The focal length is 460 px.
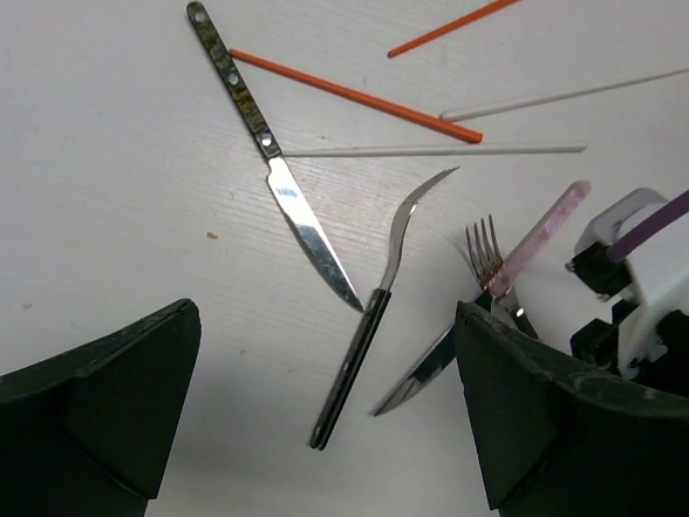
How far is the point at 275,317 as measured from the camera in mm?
308

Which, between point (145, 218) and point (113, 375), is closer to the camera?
point (113, 375)

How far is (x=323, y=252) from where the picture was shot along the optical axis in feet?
1.03

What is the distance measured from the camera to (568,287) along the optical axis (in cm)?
34.8

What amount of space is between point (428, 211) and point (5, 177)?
27.7 centimetres

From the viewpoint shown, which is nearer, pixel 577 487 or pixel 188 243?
pixel 577 487

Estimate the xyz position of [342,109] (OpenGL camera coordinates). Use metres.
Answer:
(-0.001, 0.105, -0.323)

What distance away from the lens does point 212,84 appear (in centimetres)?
30.8

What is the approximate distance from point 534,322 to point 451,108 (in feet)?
0.56

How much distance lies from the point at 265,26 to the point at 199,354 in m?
0.23

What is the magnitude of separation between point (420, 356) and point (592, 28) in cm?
29.3

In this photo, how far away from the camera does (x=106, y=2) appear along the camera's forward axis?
0.30m

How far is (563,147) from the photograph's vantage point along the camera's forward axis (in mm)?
352

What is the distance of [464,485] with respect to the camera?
0.33 metres

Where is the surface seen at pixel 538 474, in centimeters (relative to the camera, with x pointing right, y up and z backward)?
(3.6, -4.0, -8.5)

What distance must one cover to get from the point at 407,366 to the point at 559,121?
221 millimetres

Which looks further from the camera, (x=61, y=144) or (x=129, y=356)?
(x=61, y=144)

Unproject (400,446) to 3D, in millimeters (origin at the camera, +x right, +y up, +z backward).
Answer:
(39, -130, -319)

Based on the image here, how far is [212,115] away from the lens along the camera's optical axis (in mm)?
307

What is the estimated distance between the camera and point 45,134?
28.8cm

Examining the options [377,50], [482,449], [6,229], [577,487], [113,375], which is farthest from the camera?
[377,50]

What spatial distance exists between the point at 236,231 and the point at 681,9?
1.327 feet

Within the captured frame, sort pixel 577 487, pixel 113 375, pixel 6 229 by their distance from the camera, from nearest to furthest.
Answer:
pixel 577 487 → pixel 113 375 → pixel 6 229
